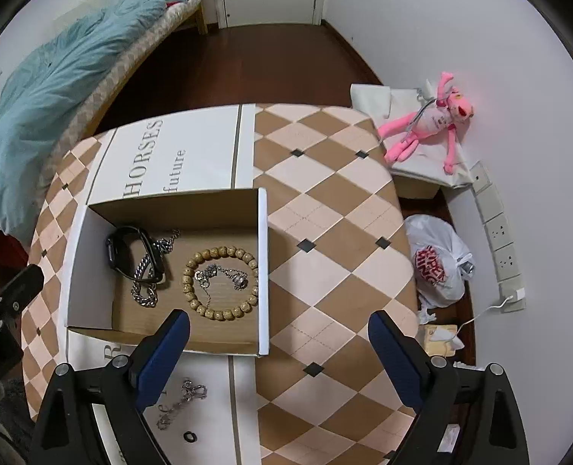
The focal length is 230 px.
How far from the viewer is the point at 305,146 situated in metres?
0.286

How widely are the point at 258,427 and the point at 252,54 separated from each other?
1.731m

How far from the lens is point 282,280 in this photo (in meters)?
0.220

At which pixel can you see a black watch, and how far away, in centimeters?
(128, 252), 21.9 centimeters

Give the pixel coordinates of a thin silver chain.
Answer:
(183,401)

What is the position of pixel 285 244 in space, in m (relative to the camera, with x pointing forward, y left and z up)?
(0.234, 0.001, -0.012)

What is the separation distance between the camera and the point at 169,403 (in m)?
0.164

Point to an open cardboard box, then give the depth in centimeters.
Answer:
[263,270], 15.0 centimeters

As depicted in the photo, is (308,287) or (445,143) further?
(445,143)

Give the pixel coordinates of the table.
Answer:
(337, 255)

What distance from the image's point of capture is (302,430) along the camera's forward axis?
16.2 centimetres

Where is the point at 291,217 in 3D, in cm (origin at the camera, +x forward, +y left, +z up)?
(24.6, -0.5, 1.5)

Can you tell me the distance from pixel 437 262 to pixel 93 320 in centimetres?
67.0

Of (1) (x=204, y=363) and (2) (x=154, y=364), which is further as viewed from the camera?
(1) (x=204, y=363)

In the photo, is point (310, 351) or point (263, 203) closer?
point (263, 203)

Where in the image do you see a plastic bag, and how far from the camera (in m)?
(437, 267), 0.502 m

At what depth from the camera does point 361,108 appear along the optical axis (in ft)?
2.318

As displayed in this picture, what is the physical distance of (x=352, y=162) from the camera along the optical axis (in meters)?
0.279

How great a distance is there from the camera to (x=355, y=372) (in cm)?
18.7

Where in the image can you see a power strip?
[500, 240]

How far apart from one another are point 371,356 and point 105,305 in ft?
0.913

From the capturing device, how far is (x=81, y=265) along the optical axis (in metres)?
0.153

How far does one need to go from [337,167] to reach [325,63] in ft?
4.481
